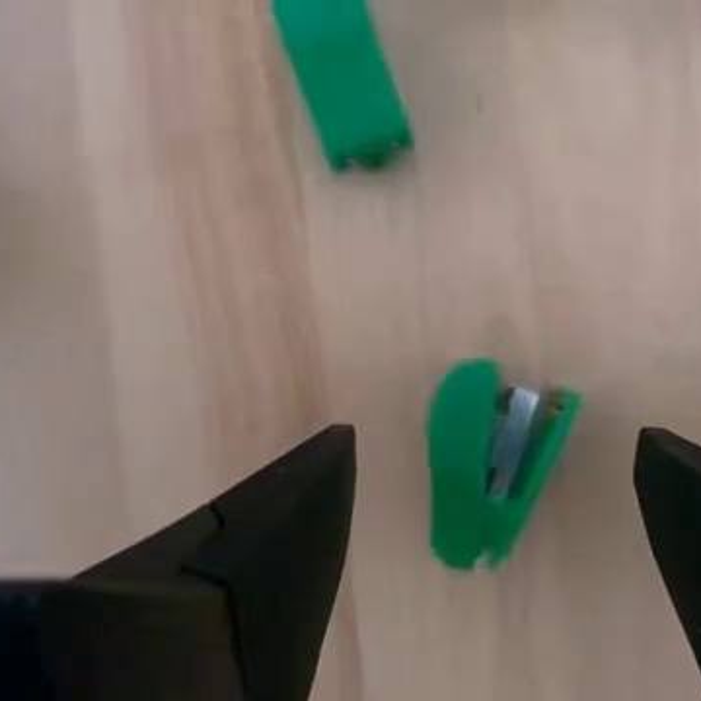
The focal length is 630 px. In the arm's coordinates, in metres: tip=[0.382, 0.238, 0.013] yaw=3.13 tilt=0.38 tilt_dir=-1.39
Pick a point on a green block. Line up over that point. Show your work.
Green block: pixel (326, 30)
Where the gripper would land: (505, 449)
Gap right in the image ≈ -0.033 m
Gap up in the image ≈ 0.079 m
Image right, in the arm's axes = (cos(yaw), sin(yaw)) = (cos(3.13), sin(3.13)) = (-1.000, 0.012)
Image up, in the arm's axes = (-sin(yaw), cos(yaw)) = (-0.012, -1.000)
Move = gap right * image right + gap up * image up = -0.033 * (-1.000, 0.012) + 0.079 * (-0.012, -1.000) = (0.032, -0.079) m
New position = tip + move = (0.382, 0.238) + (0.032, -0.079) = (0.414, 0.159) m
Distance to move = sqrt(0.032^2 + (-0.079)^2) = 0.085 m
Lined up already (within 0.02 m)? 0.085 >= 0.02, so no
